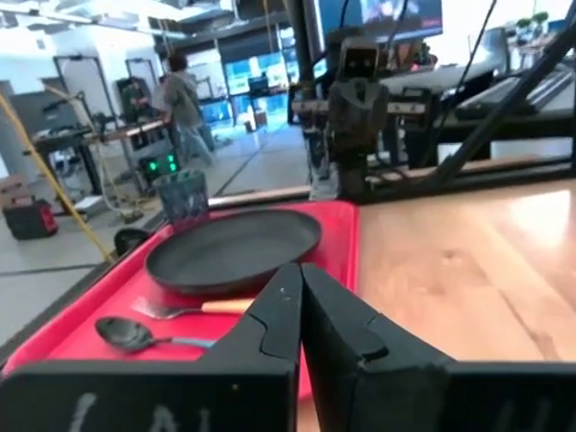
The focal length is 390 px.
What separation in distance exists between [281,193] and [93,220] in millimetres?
3945

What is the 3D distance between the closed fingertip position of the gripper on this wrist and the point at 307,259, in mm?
422

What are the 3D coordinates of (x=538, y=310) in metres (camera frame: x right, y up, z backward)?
(0.225, -0.085, -0.363)

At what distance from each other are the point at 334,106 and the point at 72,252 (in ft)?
11.84

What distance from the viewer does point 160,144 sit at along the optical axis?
468.8cm

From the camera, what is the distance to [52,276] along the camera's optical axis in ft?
9.82

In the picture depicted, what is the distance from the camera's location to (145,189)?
4.51 metres

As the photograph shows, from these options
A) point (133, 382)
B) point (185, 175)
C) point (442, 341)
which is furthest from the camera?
point (185, 175)

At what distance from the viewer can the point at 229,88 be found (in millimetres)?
5256

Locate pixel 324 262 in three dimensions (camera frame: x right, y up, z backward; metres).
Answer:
(0.048, -0.062, -0.523)

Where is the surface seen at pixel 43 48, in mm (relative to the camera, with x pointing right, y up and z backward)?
(-3233, 2219, -4910)

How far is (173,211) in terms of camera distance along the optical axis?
0.66 m

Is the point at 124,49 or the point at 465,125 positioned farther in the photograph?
the point at 124,49

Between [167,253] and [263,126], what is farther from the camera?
[263,126]

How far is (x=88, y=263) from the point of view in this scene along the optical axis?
3136 millimetres

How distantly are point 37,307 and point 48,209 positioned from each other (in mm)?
1855

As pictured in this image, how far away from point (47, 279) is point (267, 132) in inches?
128.76

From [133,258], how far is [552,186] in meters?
0.67

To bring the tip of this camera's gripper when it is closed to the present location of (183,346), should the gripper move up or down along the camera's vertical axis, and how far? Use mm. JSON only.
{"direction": "down", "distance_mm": 116}

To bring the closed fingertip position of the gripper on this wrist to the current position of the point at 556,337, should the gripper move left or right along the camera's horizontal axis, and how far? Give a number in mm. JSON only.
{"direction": "right", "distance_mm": 215}

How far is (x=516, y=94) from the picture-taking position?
2.001ft

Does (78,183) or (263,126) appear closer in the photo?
(78,183)

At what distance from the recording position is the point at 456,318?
14.72 inches

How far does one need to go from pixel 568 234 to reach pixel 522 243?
0.05 meters

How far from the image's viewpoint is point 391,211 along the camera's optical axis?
662 millimetres

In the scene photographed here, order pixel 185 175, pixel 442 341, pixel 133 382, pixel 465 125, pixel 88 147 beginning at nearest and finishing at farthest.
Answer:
pixel 133 382 → pixel 442 341 → pixel 185 175 → pixel 465 125 → pixel 88 147

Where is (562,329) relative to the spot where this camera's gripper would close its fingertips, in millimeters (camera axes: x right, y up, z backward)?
(226, -74, -227)
